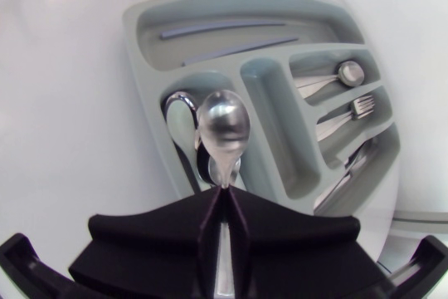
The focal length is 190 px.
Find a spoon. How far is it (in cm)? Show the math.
Location: (224, 125)
Opposite edges: (205, 146), (250, 127)
Size in pixels = sqrt((250 - 205)^2 + (146 - 127)^2) = 49 px
Real size: about 2.4 cm
Distance = focal length * real size / size in pixels = 190 * 2.4 / 49 = 9.3 cm
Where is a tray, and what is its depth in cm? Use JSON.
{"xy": [293, 164], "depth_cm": 17.5}
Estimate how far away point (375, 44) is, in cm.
37.0
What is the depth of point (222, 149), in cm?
9.2
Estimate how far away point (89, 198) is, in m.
0.123
